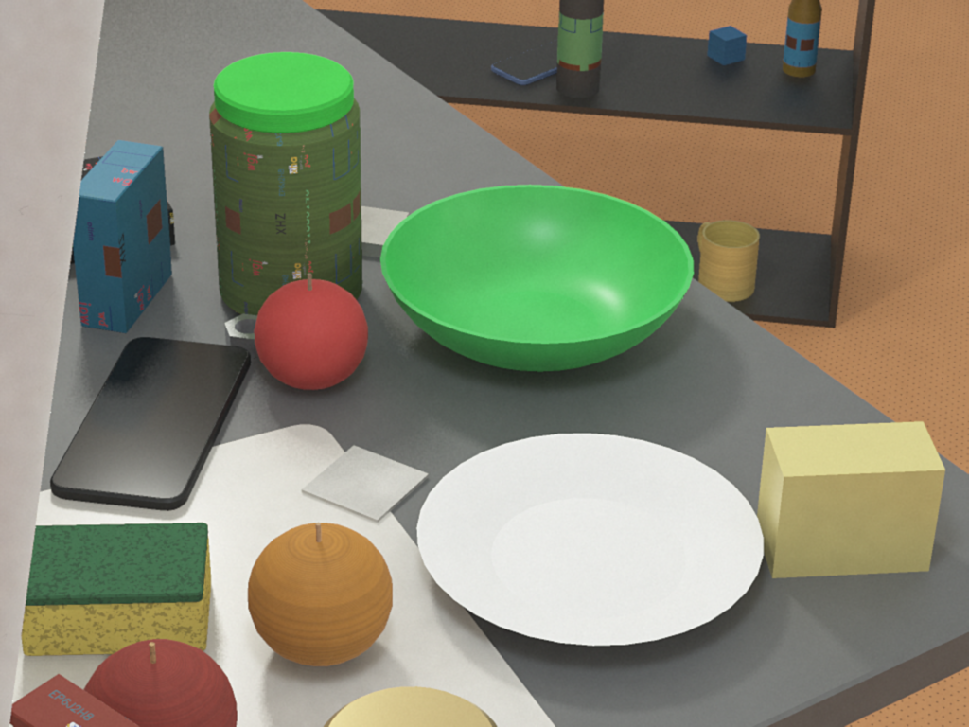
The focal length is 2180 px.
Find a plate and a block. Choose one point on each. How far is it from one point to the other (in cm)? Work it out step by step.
Plate: at (590, 539), depth ≈ 114.7 cm
Block: at (849, 499), depth ≈ 110.6 cm
Offset across the image ≈ 13.2 cm
Depth offset = 114.7 − 110.6 = 4.1 cm
Total distance = √(offset across the image² + depth offset²) = √(13.2² + 4.1²) = 13.8 cm
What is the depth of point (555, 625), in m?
1.075
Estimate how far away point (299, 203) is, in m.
1.274
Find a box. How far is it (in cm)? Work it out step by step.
Pixel: (121, 236)
Edges: (114, 144), (127, 330)
Span in the image = √((127 − 114)² + (330 − 144)²) = 186 px
Real span ≈ 11.3 cm
Depth = focal length × real span / span in the image = 2180 × 11.3 / 186 = 132.4 cm
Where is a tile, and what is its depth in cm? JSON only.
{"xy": [364, 484], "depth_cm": 118.8}
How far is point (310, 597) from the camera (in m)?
1.025
